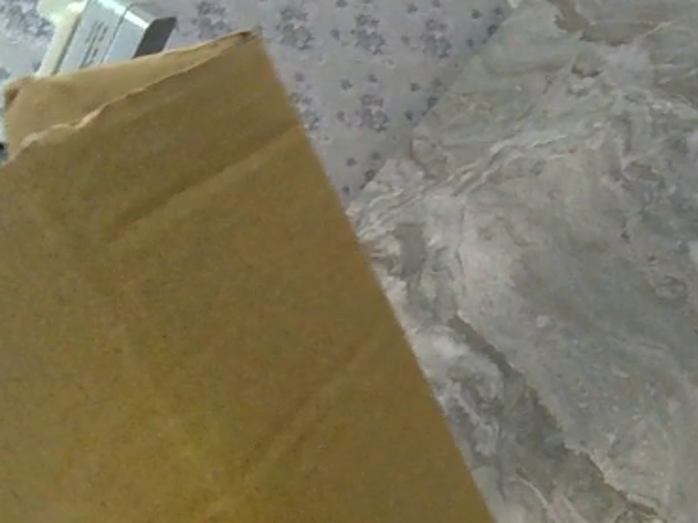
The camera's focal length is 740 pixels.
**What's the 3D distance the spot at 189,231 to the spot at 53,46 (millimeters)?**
They're about 227 mm apart.

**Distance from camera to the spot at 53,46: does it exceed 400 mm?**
Nope

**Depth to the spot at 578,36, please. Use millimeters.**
About 710 mm from the camera.

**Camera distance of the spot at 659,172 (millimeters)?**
Depth: 519 mm.

